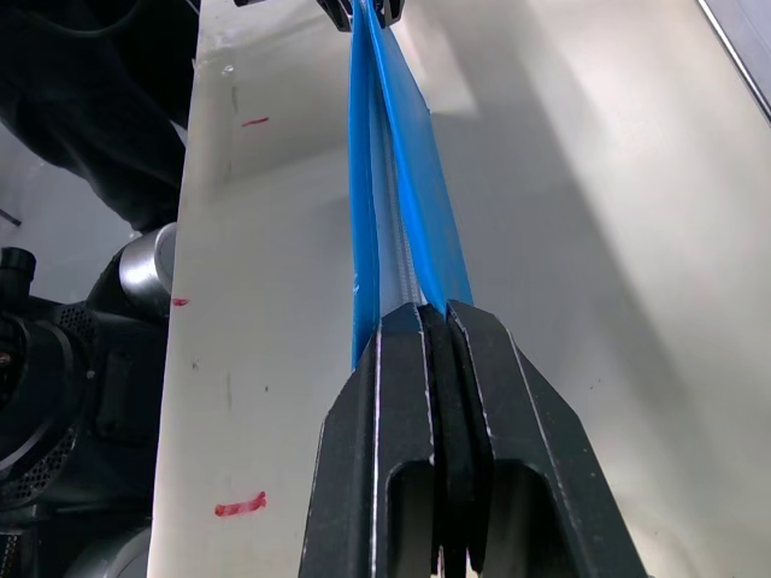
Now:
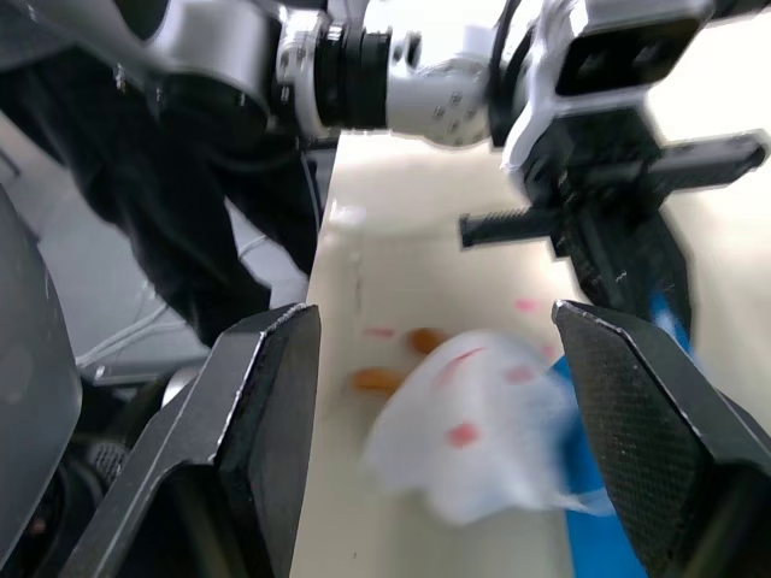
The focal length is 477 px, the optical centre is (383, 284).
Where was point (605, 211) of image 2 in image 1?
out of view
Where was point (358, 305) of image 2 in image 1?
[234, 108]
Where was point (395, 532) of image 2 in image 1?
[279, 262]
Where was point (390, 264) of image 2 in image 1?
[260, 65]
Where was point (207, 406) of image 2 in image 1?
on the gripper
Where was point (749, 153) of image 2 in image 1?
out of view
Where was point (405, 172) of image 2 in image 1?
out of view
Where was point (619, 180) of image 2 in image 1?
out of view
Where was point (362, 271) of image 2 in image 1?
[234, 80]
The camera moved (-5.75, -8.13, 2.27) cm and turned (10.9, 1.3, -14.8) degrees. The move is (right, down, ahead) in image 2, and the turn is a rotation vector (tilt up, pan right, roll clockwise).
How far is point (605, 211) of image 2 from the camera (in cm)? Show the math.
Same point in image 1: out of view, so can't triangulate
Depth ≈ 18.0 cm
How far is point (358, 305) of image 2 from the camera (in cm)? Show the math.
Same point in image 1: (234, 108)
Lens distortion: small
Without the rotation = (234, 108) rotated by (-10.9, -1.3, 14.8) degrees = (267, 172)
Shift in y = 172 − 305 = -133 px
Pixels from centre = 172 − 284 = -112 px
Depth = (focal length × move down − pixels from centre × move ahead) ÷ shift = (477 × (-8.13) − (-112) × 2.27) ÷ (-133) = (-3878.01 − (-254.24)) ÷ (-133) = -3623.77 ÷ (-133) = 27.2 cm
